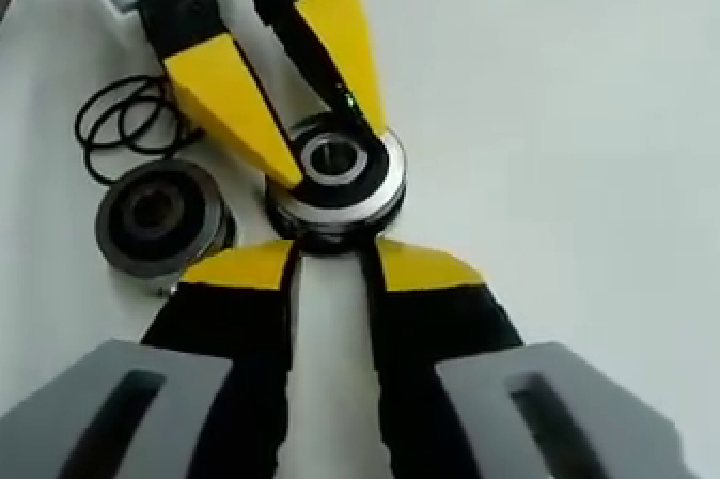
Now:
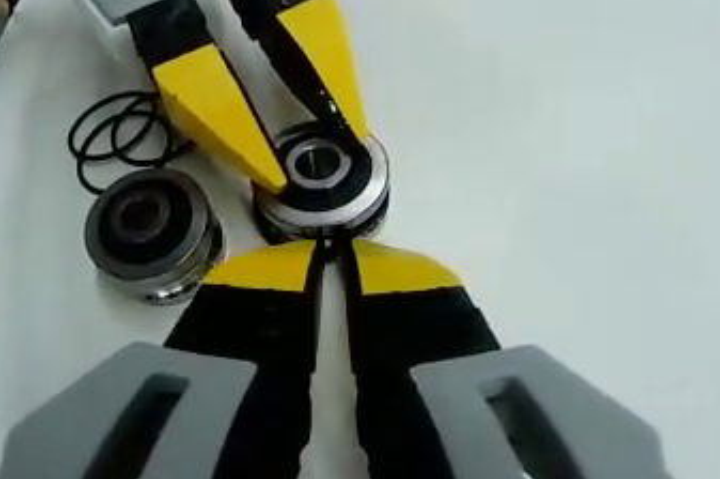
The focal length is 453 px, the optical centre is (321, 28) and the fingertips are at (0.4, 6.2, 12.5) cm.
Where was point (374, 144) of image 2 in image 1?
[392, 139]
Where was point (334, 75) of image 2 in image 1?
[352, 68]
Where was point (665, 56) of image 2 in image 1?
[676, 48]
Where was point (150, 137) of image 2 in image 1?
[159, 124]
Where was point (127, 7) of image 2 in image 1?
out of view
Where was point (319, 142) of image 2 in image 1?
[335, 136]
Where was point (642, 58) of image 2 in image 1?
[654, 50]
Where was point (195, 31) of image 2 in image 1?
[208, 19]
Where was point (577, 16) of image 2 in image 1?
[592, 4]
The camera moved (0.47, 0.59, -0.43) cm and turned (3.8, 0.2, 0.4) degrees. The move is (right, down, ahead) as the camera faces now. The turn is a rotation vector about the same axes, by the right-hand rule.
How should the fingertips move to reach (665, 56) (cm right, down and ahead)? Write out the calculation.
In image 1: (676, 48)
Lens distortion: too large to triangulate
Estimated depth ≈ 17.3 cm
Right of the camera ≈ 16.7 cm
Down from the camera ≈ 1.4 cm
Offset = (right, down, depth) − fingertips = (16.7, 1.4, 17.3) − (0.4, 6.2, 12.5) = (16.3, -4.8, 4.8) cm
Between the fingers? no
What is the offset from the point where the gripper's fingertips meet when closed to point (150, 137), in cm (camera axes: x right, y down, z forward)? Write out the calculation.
In image 1: (159, 124)
Lens distortion: too large to triangulate
Estimated depth ≈ 17.2 cm
Right of the camera ≈ -7.0 cm
Down from the camera ≈ 4.5 cm
Offset = (right, down, depth) − fingertips = (-7.0, 4.5, 17.2) − (0.4, 6.2, 12.5) = (-7.4, -1.7, 4.7) cm
Between the fingers? no
